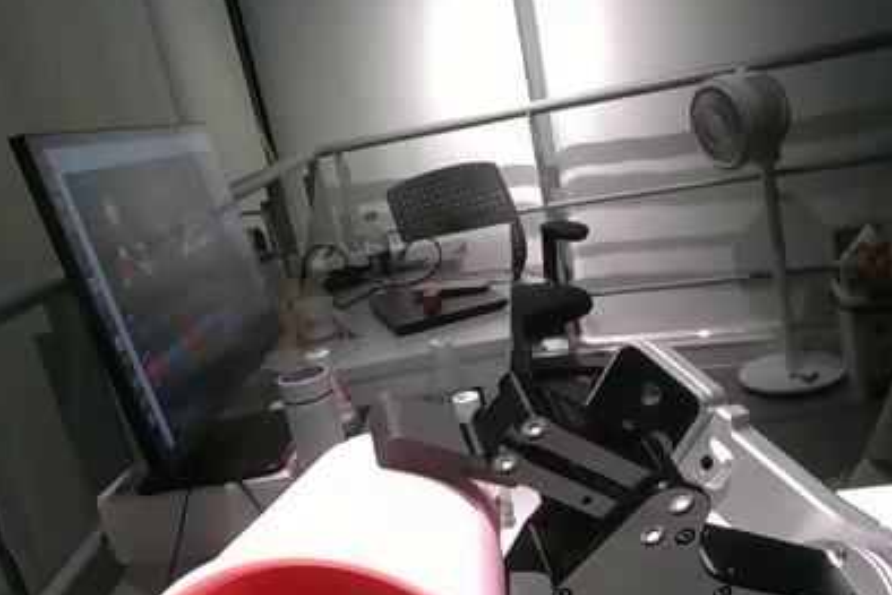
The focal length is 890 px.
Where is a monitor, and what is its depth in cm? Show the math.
Pixel: (134, 202)
Edge pixels: (106, 132), (222, 407)
Size in pixels = √((222 − 106)² + (407 − 132)²) = 298 px
Actual size ≈ 35.4 cm
Depth = focal length × actual size / size in pixels = 890 × 35.4 / 298 = 105.7 cm
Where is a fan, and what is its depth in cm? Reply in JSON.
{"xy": [739, 111], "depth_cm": 247.4}
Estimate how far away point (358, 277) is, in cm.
215.3
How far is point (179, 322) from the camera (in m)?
1.060
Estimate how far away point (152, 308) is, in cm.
99.4
